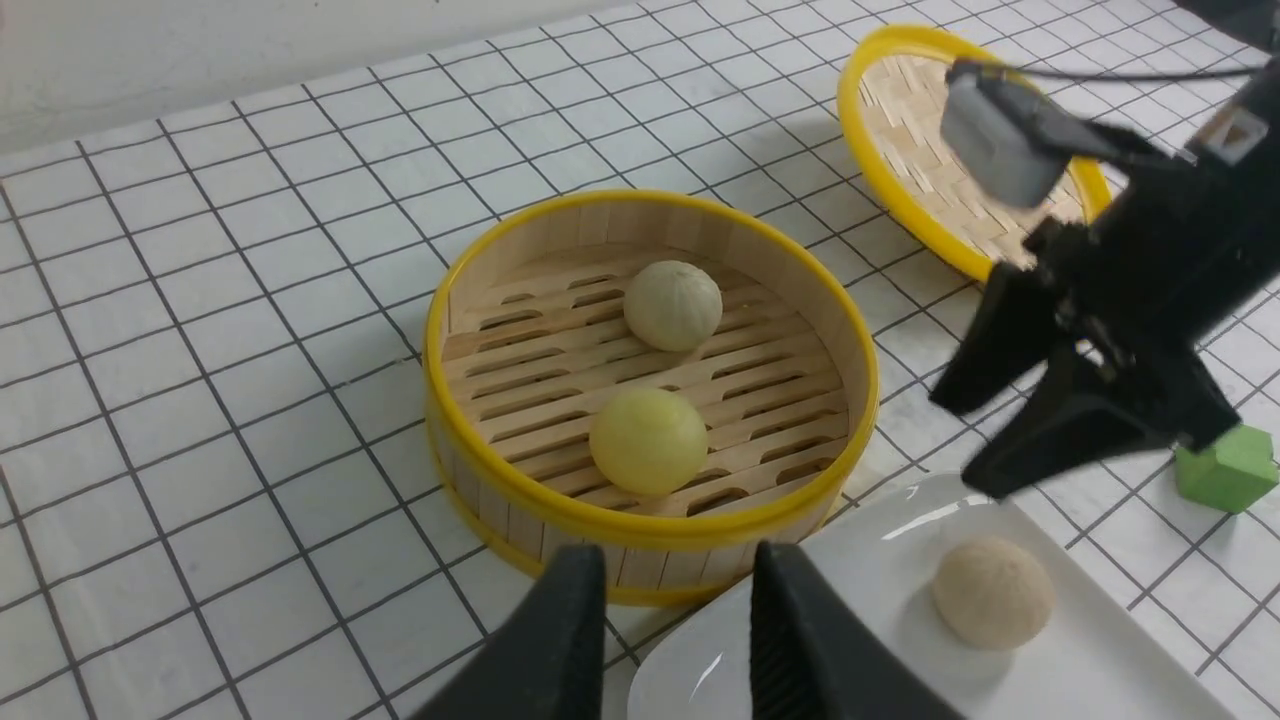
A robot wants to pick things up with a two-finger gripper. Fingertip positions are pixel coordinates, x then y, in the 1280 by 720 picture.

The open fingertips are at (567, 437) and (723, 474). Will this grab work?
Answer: Yes

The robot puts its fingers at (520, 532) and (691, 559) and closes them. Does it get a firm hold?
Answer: No

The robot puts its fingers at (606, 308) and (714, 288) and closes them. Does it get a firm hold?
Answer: Yes

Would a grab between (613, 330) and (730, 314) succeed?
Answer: Yes

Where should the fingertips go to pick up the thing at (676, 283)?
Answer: [[604, 302], [735, 332]]

